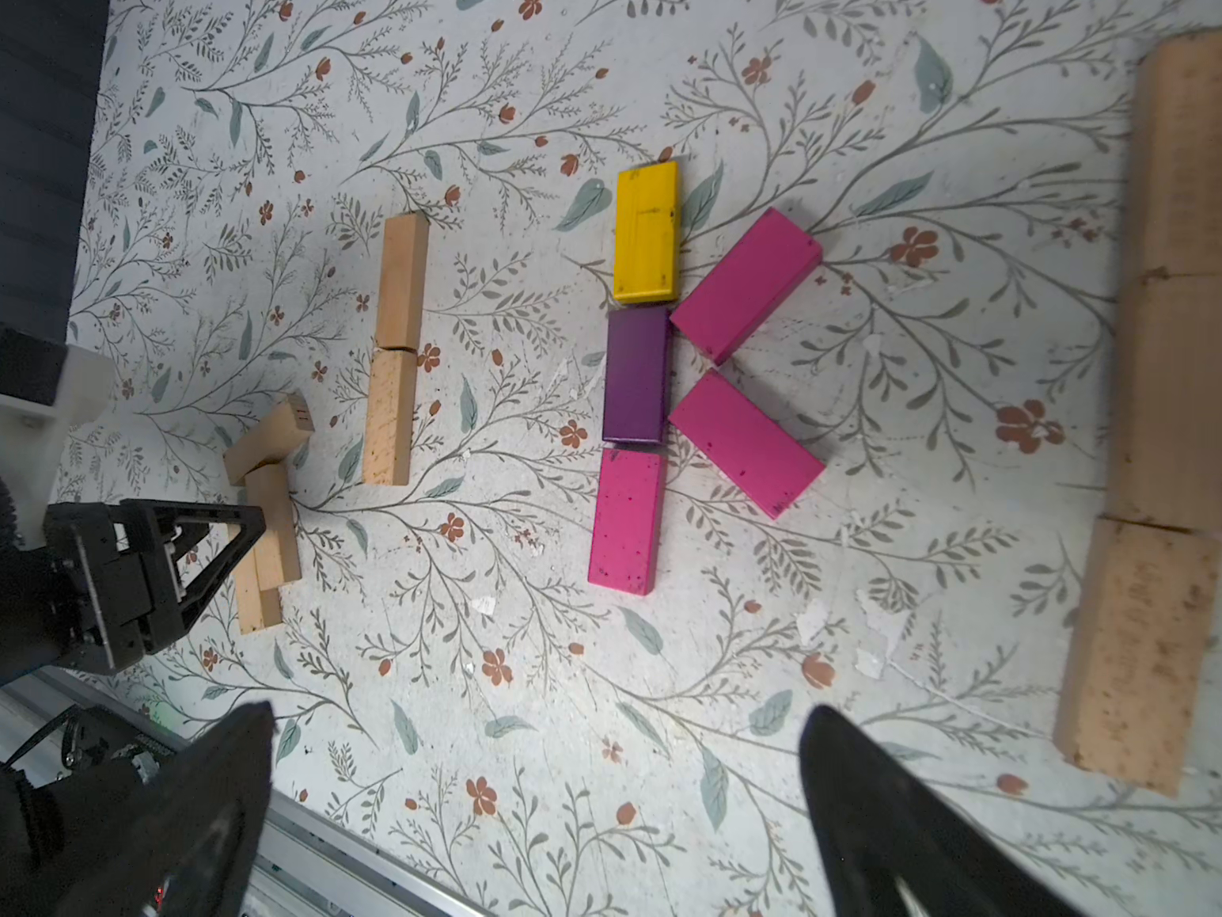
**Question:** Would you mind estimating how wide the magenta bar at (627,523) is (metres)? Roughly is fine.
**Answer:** 0.03

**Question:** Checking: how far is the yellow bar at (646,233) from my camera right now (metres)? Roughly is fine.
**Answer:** 0.25

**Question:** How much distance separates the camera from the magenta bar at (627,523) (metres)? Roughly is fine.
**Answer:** 0.25

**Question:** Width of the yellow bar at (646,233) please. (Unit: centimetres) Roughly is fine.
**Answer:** 3

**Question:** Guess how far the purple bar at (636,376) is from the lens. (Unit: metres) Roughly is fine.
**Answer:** 0.25

